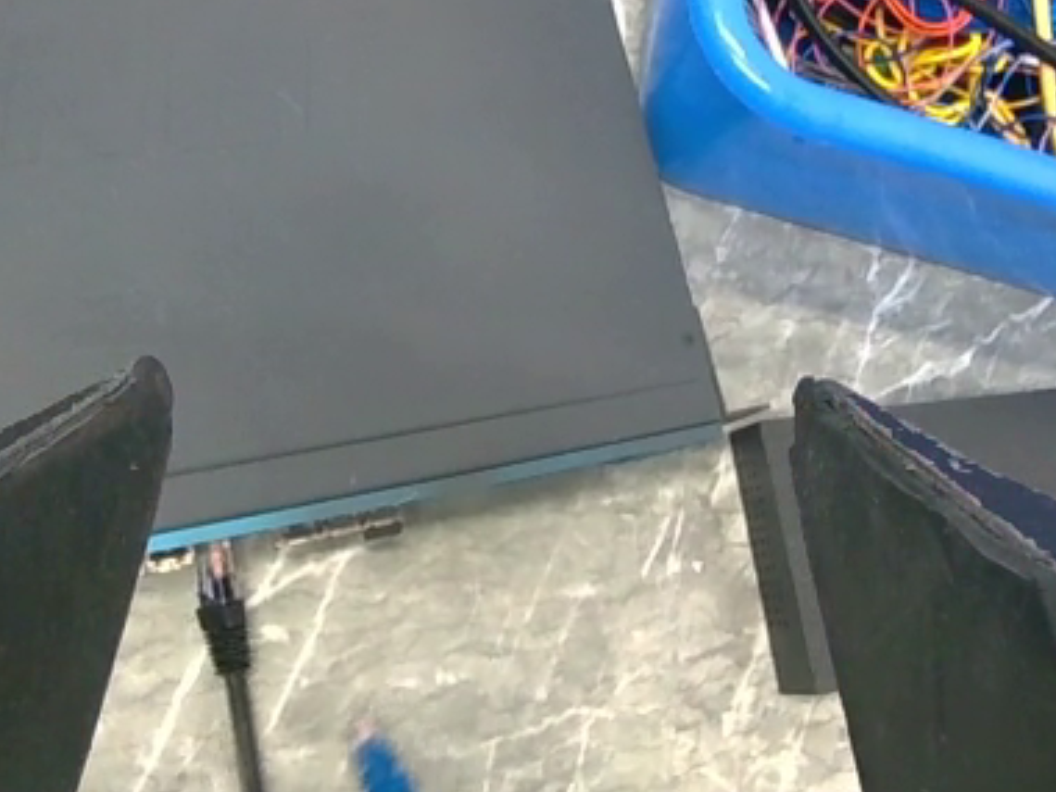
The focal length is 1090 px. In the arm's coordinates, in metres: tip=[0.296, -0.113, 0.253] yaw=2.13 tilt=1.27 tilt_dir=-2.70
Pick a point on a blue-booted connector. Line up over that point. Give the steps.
Blue-booted connector: pixel (387, 787)
Where the gripper would land: (250, 567)
Error right in the picture ~ 0.051 m
Error up in the picture ~ -0.067 m
Picture right, in the arm's axes = (cos(yaw), sin(yaw)) = (cos(2.13), sin(2.13)) = (-0.531, 0.848)
Picture up, in the arm's axes = (-sin(yaw), cos(yaw)) = (-0.848, -0.531)
Move = error right * picture right + error up * picture up = 0.051 * (-0.531, 0.848) + (-0.067) * (-0.848, -0.531) = (0.030, 0.079) m
New position = tip + move = (0.296, -0.113) + (0.030, 0.079) = (0.326, -0.034) m
Length of the move = sqrt(0.030**2 + 0.079**2) = 0.085 m
Lined up before moving (within 0.02 m)? 0.085 >= 0.02, so no
